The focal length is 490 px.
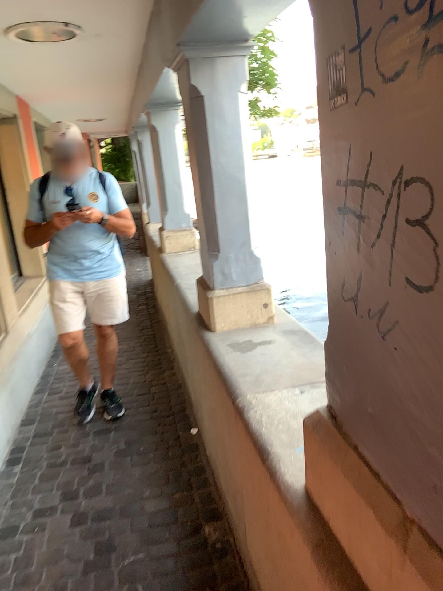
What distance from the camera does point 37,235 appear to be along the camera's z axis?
2.61 meters

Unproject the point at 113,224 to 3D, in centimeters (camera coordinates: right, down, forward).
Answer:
(-60, -38, 269)

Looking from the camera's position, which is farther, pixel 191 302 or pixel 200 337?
pixel 191 302

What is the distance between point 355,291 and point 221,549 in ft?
4.75

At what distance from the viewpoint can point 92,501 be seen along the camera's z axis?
2.17 meters

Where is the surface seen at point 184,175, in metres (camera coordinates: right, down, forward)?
(-0.28, -0.88, 3.69)

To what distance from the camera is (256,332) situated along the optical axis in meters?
2.05

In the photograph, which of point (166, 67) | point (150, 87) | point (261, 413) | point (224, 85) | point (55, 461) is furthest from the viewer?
point (150, 87)

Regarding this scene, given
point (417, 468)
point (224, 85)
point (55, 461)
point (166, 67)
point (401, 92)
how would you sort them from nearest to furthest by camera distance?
1. point (401, 92)
2. point (417, 468)
3. point (224, 85)
4. point (166, 67)
5. point (55, 461)

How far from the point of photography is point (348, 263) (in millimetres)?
800

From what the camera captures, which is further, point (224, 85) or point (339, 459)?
point (224, 85)

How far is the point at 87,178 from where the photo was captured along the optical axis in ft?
8.63

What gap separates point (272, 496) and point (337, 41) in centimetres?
97

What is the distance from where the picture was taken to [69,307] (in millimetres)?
2654

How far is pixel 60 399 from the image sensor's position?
3150 mm

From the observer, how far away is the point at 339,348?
0.90 meters

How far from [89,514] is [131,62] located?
2727 mm

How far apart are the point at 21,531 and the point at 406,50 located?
2193mm

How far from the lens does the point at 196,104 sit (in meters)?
1.90

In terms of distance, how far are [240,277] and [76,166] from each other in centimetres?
116

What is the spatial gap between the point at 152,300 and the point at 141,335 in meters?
0.33

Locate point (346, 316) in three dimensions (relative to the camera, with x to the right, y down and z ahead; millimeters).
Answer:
(211, 38, 842)

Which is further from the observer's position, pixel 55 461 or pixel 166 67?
pixel 55 461
